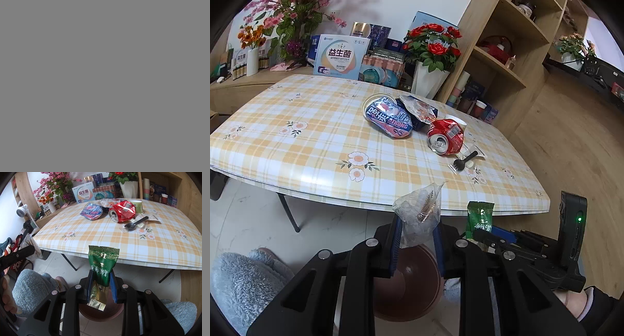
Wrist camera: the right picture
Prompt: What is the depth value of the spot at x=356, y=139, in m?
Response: 0.311 m

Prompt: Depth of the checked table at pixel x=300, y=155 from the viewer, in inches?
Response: 9.0 in

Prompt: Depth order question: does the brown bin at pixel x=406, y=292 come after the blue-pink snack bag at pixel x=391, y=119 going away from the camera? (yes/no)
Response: yes

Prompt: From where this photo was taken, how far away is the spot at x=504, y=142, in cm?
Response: 72.5 cm

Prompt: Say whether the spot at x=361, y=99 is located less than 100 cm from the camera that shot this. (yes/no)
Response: yes

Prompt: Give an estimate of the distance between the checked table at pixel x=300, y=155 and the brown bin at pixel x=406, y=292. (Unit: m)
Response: 0.588 m

